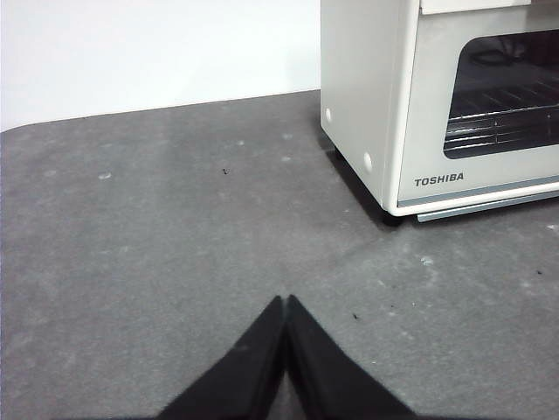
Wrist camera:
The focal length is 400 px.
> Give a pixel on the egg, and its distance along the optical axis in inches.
There isn't an egg in this view.
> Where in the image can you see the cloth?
I can't spot any cloth.
> Tell me how far into the scene the point at (x=231, y=381) sits, measured from the camera.
Roughly 3.0 in.
> Find the oven and give the pixel.
(x=384, y=104)
